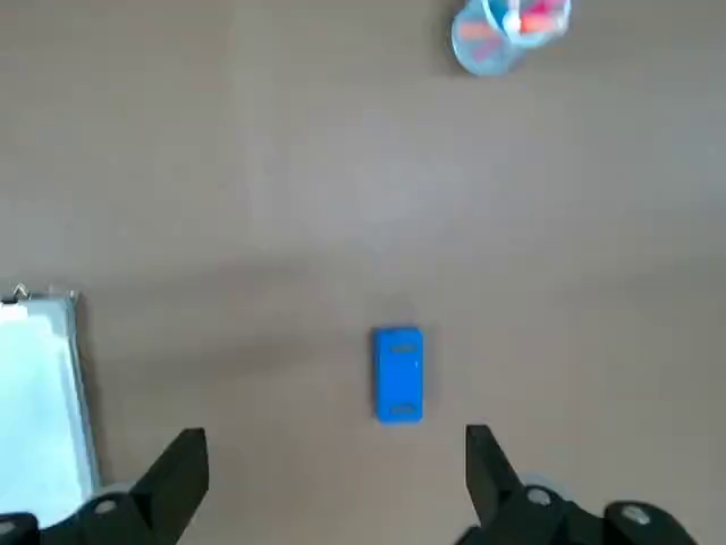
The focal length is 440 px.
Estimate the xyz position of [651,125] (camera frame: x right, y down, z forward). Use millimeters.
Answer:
(346, -179, 524)

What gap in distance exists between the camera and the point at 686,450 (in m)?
0.58

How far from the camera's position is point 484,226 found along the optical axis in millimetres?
519

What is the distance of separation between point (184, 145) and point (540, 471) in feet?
1.92

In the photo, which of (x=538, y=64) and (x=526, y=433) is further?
(x=526, y=433)

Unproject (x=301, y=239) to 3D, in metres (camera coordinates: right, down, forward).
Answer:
(-0.072, -0.040, 0.502)

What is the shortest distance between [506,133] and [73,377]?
1.856 feet

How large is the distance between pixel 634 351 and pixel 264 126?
0.53 metres

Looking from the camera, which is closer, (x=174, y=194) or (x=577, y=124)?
(x=174, y=194)

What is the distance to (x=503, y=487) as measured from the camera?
0.10m

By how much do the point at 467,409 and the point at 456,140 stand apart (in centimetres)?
32.5

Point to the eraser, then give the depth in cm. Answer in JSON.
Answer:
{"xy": [397, 372], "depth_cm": 49.7}

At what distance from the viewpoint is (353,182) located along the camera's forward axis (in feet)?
1.64

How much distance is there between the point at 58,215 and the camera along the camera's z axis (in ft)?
1.56

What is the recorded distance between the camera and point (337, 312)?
1.688 feet

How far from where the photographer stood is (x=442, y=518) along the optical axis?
557mm

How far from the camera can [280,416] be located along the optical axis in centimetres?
52.2

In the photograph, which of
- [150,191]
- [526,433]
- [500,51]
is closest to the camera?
[500,51]
